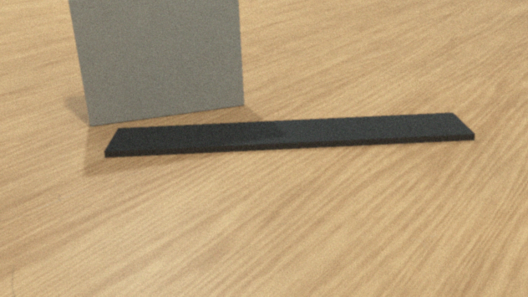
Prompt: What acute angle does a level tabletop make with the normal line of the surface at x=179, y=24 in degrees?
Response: 0

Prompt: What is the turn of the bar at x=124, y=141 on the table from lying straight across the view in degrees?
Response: 2

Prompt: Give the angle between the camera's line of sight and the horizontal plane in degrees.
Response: 23

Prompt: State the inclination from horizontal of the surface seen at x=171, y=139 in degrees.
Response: 0

